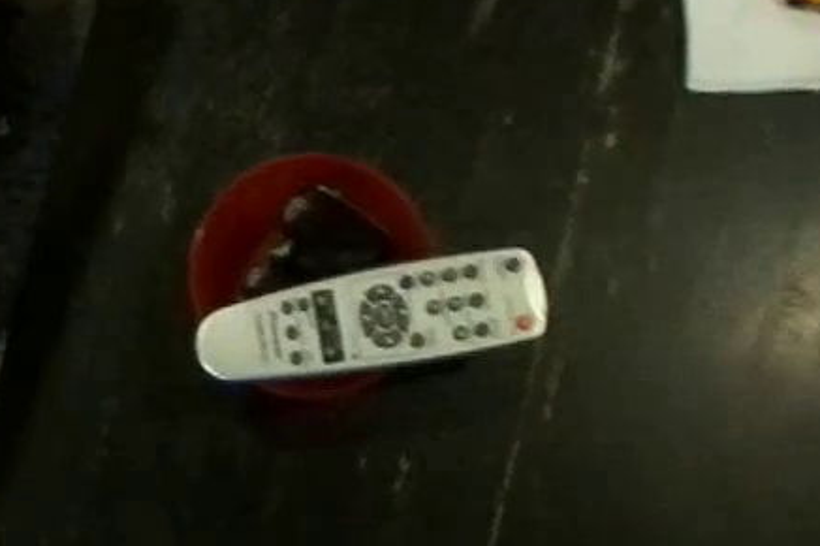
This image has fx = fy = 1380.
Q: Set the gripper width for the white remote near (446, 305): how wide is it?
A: 4.6 centimeters
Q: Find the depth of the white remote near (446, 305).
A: 62.8 centimeters
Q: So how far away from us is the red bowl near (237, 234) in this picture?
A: 66.0 centimeters
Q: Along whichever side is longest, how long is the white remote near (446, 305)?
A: 16.0 centimeters
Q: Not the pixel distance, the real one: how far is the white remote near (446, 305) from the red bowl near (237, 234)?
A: 10.7 centimeters
